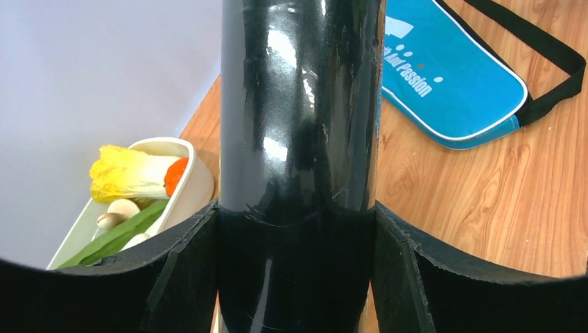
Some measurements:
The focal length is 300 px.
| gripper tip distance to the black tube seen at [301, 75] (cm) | 7.2 |
